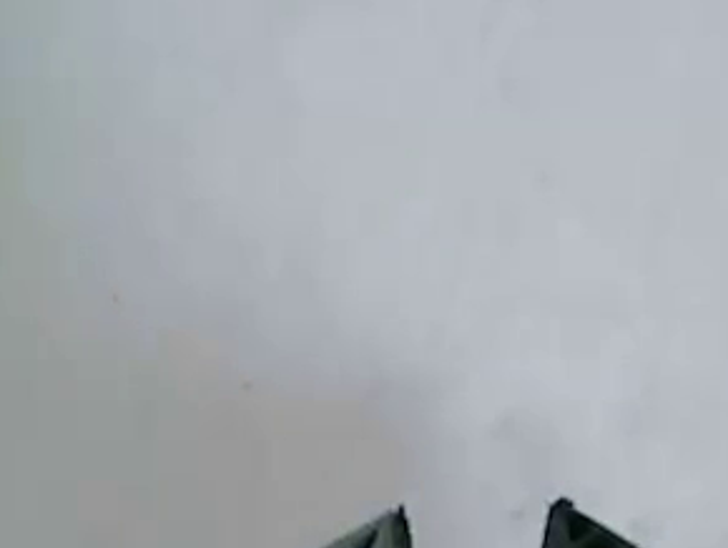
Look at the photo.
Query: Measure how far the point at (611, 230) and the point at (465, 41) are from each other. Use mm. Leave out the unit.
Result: 33
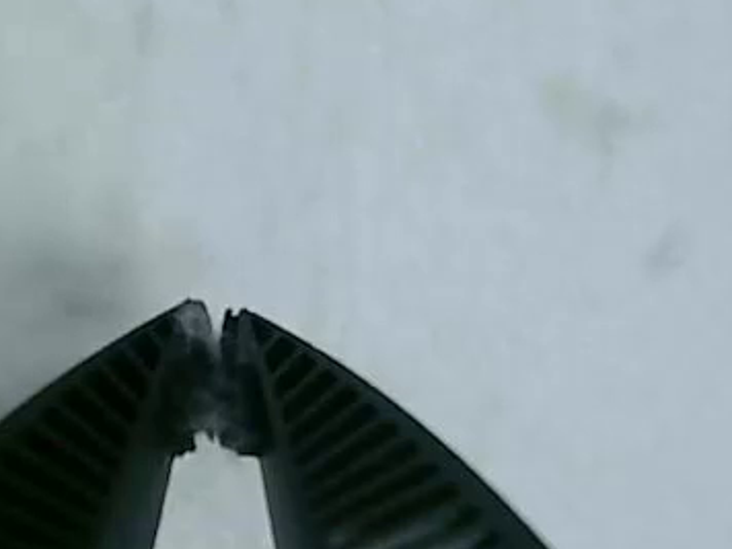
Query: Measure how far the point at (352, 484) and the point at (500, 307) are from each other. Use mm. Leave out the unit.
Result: 68
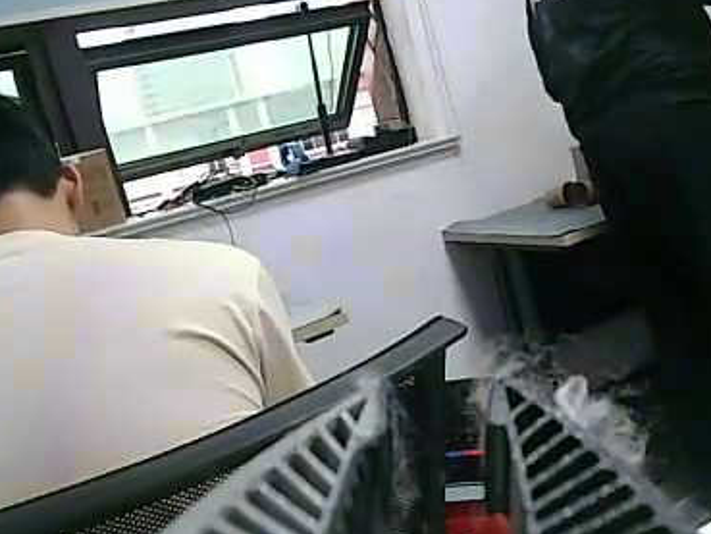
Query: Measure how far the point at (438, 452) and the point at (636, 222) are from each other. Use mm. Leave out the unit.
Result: 1037
